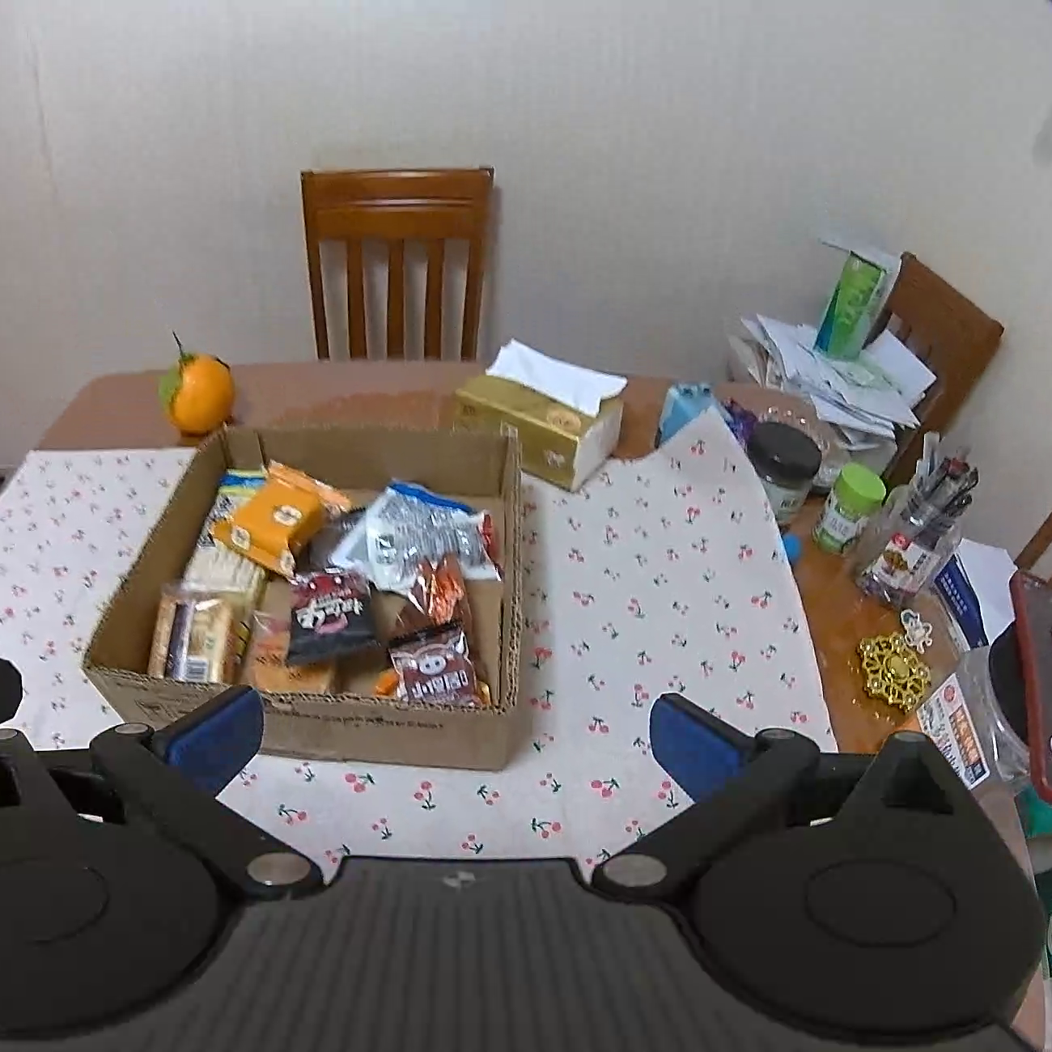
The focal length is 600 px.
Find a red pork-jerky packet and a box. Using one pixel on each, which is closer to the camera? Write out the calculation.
Red pork-jerky packet: pixel (431, 659), depth ~ 35.8 cm
Box: pixel (566, 443), depth ~ 49.8 cm
Comparison: 35.8 < 49.8
Closer to the camera: red pork-jerky packet
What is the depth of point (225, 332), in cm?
132.7
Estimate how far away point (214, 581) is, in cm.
40.8
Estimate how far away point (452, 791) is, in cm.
34.4
